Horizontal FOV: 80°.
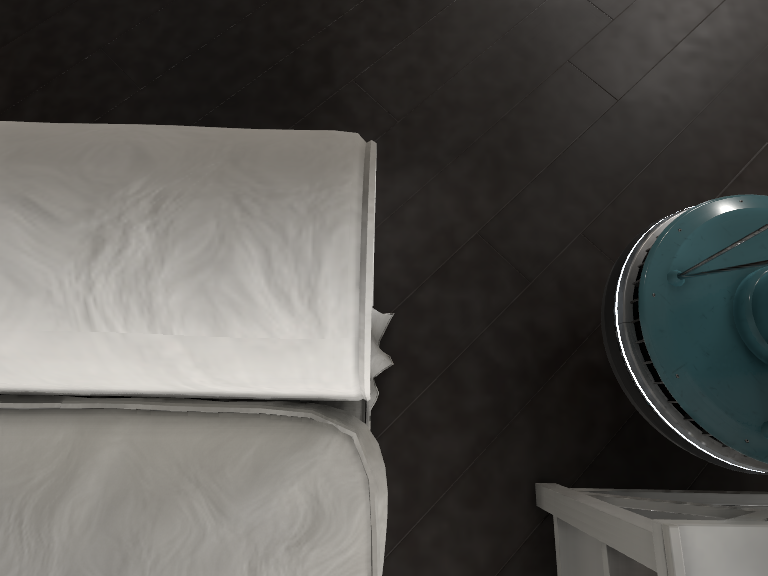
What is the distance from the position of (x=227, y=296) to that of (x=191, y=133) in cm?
13.9

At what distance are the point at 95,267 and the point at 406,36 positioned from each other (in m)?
1.108

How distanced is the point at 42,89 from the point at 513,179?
1.157 metres

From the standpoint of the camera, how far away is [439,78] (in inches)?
44.93

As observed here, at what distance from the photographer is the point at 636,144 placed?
1105mm

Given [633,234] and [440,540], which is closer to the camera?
[440,540]

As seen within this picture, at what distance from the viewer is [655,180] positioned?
3.543 feet

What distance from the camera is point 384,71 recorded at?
1143 millimetres

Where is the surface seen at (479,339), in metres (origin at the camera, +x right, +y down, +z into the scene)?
(0.203, 0.110, 0.966)

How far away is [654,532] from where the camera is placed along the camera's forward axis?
0.483m

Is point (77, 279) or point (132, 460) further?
point (132, 460)

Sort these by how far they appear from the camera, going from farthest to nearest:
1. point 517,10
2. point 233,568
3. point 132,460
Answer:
point 517,10 > point 132,460 > point 233,568

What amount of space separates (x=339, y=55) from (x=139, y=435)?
1012mm

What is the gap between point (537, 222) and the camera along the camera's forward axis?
104.2cm

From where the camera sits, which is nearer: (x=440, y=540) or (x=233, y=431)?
(x=233, y=431)

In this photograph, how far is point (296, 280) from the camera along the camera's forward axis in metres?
0.302

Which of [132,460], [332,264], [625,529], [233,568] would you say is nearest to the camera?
[332,264]

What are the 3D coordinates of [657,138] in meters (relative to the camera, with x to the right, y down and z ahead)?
(0.670, -0.366, 1.111)

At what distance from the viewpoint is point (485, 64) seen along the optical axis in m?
1.157

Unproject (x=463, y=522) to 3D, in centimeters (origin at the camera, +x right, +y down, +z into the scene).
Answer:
(15.2, 44.9, 87.0)

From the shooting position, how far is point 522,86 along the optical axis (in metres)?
1.142

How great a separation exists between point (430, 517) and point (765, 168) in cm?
113.0

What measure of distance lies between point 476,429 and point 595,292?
1.318 ft
